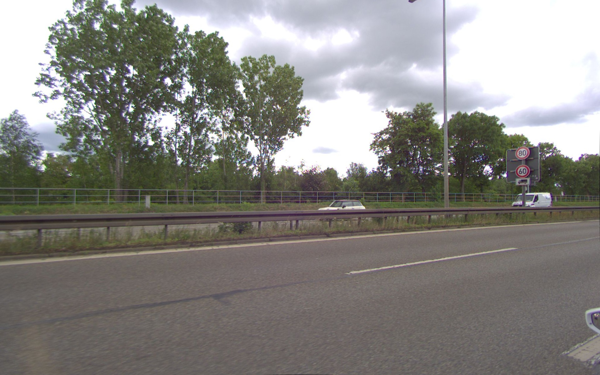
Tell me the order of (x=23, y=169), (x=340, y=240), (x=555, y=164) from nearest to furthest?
(x=340, y=240) < (x=23, y=169) < (x=555, y=164)

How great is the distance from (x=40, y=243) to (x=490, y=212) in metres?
17.9

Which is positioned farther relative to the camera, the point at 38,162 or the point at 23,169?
the point at 38,162

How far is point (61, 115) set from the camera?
28.2 m

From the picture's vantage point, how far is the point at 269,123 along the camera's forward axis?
116 feet

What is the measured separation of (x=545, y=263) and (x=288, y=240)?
5900 millimetres

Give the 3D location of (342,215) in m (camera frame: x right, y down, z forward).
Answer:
(1.46, 0.88, 11.06)

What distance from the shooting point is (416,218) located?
514 inches

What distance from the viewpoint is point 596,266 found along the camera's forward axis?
627 cm

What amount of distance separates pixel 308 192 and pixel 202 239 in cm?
3025

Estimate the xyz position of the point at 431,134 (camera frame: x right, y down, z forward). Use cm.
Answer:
(1635, -676, 3901)

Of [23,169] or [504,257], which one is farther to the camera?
[23,169]

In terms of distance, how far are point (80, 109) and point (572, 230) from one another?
3664 centimetres

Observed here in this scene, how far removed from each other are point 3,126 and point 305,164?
28.8 m

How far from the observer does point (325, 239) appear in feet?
28.8

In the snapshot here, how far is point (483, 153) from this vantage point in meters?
50.9

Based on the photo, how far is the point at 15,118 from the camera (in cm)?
2706

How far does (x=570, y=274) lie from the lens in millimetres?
5711

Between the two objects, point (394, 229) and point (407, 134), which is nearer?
point (394, 229)

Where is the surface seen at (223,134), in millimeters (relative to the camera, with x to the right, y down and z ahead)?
(-8983, -6080, 35091)

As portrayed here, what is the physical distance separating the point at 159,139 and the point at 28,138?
34.7ft

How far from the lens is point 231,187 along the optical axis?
3346 centimetres

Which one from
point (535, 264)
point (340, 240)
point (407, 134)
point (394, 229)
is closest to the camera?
point (535, 264)
